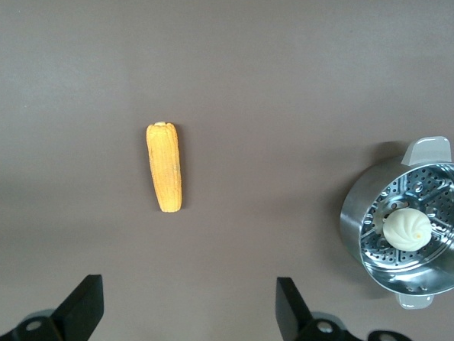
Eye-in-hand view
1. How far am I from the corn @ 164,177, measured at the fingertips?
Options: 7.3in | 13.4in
13.4in
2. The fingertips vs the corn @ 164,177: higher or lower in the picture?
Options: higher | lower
lower
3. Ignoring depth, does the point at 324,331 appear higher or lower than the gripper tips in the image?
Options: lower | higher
lower
